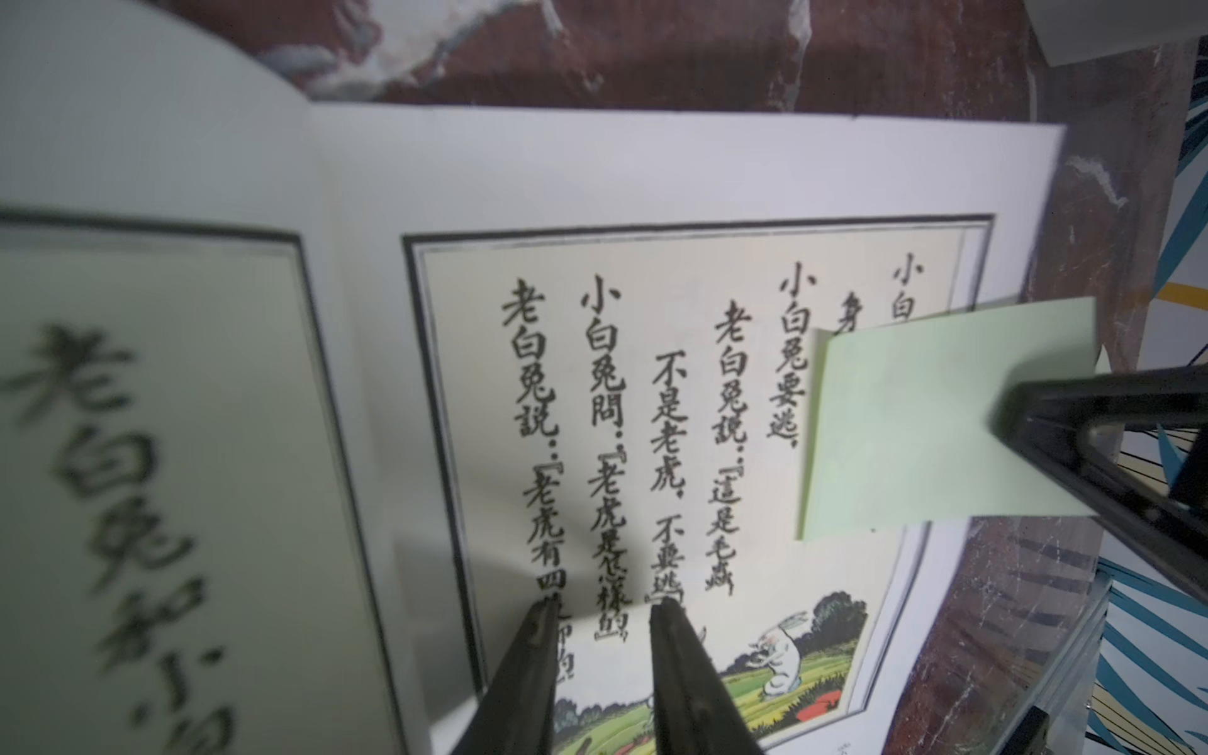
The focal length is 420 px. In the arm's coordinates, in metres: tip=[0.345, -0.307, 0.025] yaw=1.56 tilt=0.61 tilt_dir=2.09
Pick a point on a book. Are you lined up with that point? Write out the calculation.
Book: pixel (404, 360)
Going straight down, the gripper lands at: (587, 596)
Offset right in the picture ≈ -0.036 m
Offset up in the picture ≈ 0.057 m
Picture right, in the arm's axes = (cos(yaw), sin(yaw)) = (cos(1.56), sin(1.56)) = (0.011, 1.000)
Picture up, in the arm's axes = (-sin(yaw), cos(yaw)) = (-1.000, 0.011)
Move = offset right × picture right + offset up × picture up = -0.036 × (0.011, 1.000) + 0.057 × (-1.000, 0.011) = (-0.057, -0.035) m
Goal = tip + move = (0.345, -0.307) + (-0.057, -0.035) = (0.288, -0.342) m
Distance to move = √((-0.057)² + (-0.035)²) = 0.067 m
Lined up (within 0.02 m)? 0.067 ≥ 0.02, so no
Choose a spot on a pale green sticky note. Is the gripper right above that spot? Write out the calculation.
Pale green sticky note: pixel (908, 462)
Going straight down, the gripper lands at: (587, 596)
Offset right in the picture ≈ 0.087 m
Offset up in the picture ≈ 0.023 m
Picture right, in the arm's axes = (cos(yaw), sin(yaw)) = (cos(1.56), sin(1.56)) = (0.011, 1.000)
Picture up, in the arm's axes = (-sin(yaw), cos(yaw)) = (-1.000, 0.011)
Move = offset right × picture right + offset up × picture up = 0.087 × (0.011, 1.000) + 0.023 × (-1.000, 0.011) = (-0.022, 0.087) m
Goal = tip + move = (0.345, -0.307) + (-0.022, 0.087) = (0.323, -0.220) m
Distance to move = √((-0.022)² + 0.087²) = 0.090 m
Lined up (within 0.02 m)? 0.090 ≥ 0.02, so no
